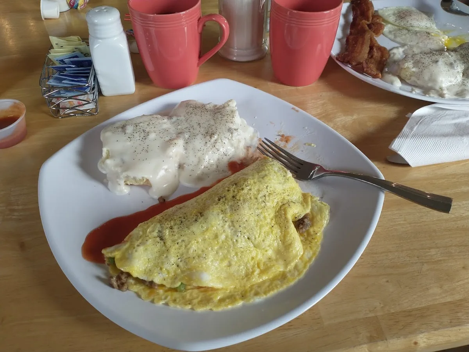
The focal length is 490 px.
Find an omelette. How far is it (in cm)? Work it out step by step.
Location: (224, 242)
Edge pixels: (110, 281), (327, 206)
Apparent size = √((327 − 110)² + (281 − 206)²) = 230 px
Real size ≈ 19.8 cm
Distance from the camera = focal length × real size / apparent size = 490 × 19.8 / 230 = 42.2 cm
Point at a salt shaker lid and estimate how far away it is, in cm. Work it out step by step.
Location: (104, 21)
Edge pixels: (86, 19), (121, 24)
Apparent size = √((121 − 86)² + (24 − 19)²) = 35 px
Real size ≈ 3.7 cm
Distance from the camera = focal length × real size / apparent size = 490 × 3.7 / 35 = 51.8 cm
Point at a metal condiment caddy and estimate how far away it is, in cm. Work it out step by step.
Location: (70, 94)
Edge pixels: (39, 81), (98, 108)
Apparent size = √((98 − 39)² + (108 − 81)²) = 65 px
Real size ≈ 7.1 cm
Distance from the camera = focal length × real size / apparent size = 490 × 7.1 / 65 = 53.5 cm
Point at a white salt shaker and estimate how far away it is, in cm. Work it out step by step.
Location: (110, 51)
Edge pixels: (99, 6), (120, 94)
Apparent size = √((120 − 99)² + (94 − 6)²) = 90 px
Real size ≈ 9.7 cm
Distance from the camera = focal length × real size / apparent size = 490 × 9.7 / 90 = 52.8 cm
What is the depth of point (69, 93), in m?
0.535
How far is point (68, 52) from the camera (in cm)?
57.0
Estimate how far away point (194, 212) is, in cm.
43.4
